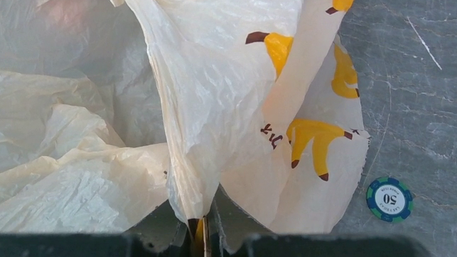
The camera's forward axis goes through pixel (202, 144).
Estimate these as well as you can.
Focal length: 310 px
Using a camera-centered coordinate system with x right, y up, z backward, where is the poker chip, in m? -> (0.169, -0.044, -0.276)
